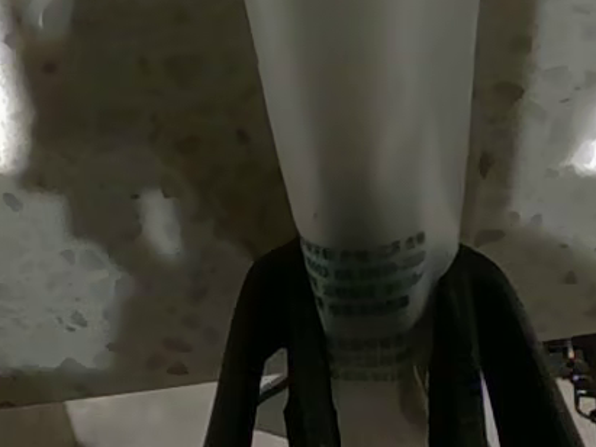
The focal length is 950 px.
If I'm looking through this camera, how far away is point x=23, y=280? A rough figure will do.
Approximately 5 inches.

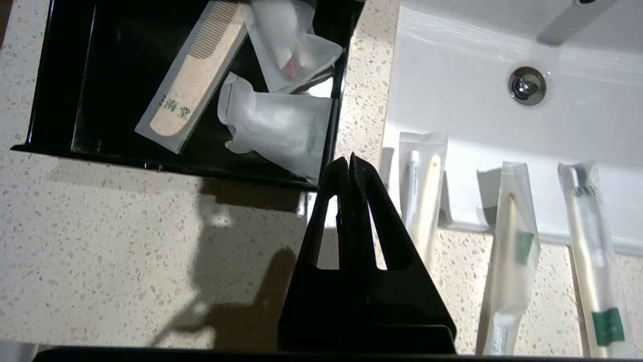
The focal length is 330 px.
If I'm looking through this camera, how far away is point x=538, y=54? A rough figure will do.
Approximately 18 inches.

